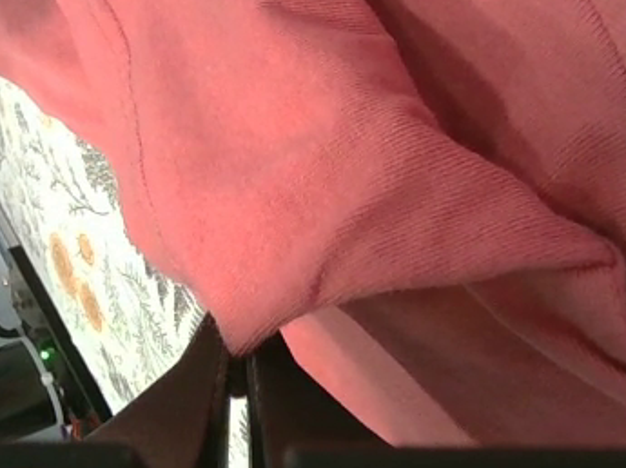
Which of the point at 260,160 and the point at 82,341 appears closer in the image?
the point at 260,160

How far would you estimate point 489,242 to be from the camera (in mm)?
101

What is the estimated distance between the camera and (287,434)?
81 mm

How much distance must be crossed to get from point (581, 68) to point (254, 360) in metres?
0.063

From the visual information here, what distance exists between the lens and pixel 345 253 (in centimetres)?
10.6

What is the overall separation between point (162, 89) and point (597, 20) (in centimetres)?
8.8

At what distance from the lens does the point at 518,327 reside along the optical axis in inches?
4.58

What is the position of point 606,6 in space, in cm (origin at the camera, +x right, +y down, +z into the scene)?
(4.0, -3.1, 10.0)

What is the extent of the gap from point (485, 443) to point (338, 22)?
0.266 ft

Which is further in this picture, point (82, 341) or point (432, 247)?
point (82, 341)

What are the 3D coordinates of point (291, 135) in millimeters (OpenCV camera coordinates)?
(-4, -16, 117)

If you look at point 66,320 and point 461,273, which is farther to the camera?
point 66,320

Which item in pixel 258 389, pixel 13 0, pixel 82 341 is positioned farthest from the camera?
pixel 82 341

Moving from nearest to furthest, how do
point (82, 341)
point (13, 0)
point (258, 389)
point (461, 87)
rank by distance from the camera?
point (258, 389) < point (461, 87) < point (13, 0) < point (82, 341)

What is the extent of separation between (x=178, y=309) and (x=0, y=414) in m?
0.218

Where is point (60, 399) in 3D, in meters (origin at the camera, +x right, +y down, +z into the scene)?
(-0.161, 0.106, 0.443)

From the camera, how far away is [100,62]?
0.618 ft

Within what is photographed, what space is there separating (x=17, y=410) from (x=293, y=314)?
37.6cm

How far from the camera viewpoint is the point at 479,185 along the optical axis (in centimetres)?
10.2

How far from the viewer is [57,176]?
36.0 cm

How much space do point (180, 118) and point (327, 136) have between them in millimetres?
46

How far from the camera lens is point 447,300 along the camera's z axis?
12.9cm

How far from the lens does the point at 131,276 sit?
0.311 metres
